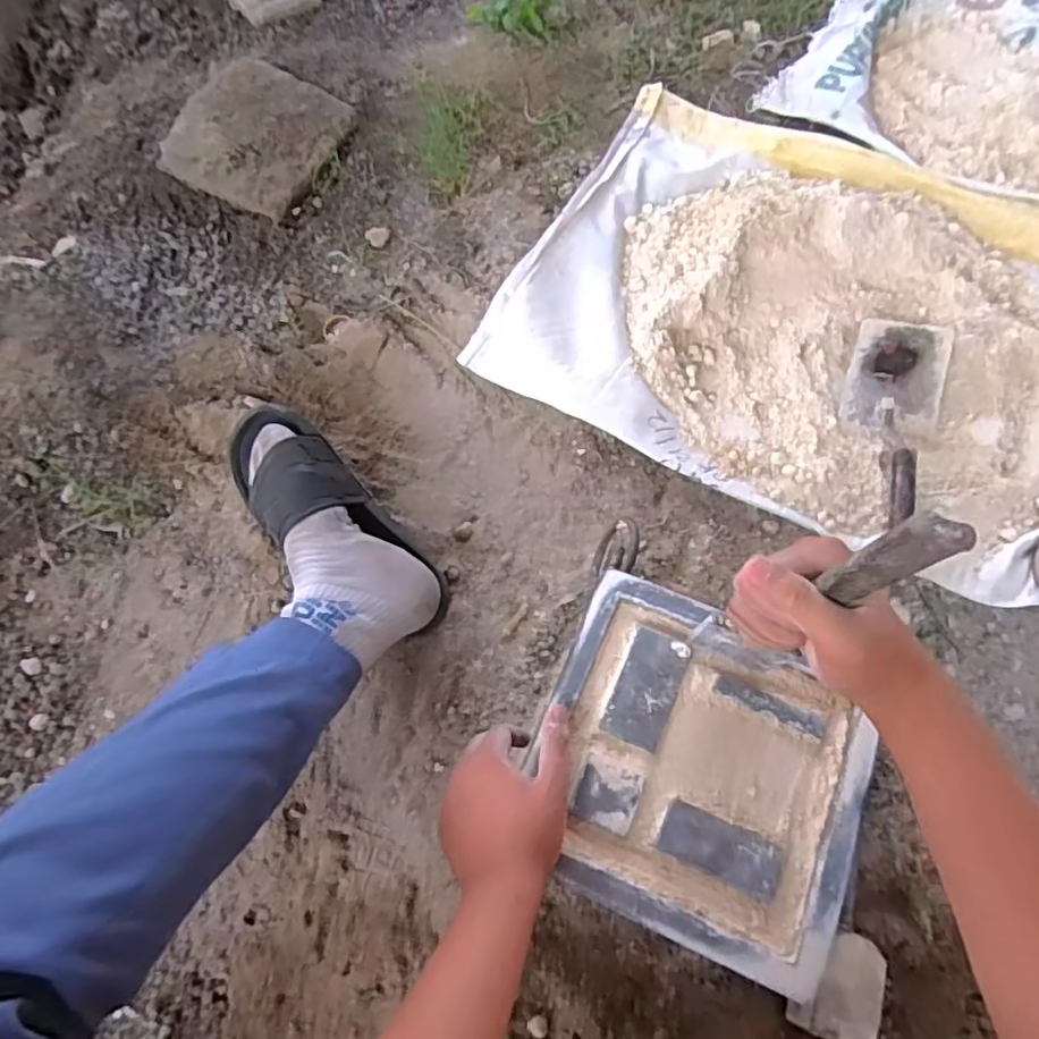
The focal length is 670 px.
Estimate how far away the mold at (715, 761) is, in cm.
52.0
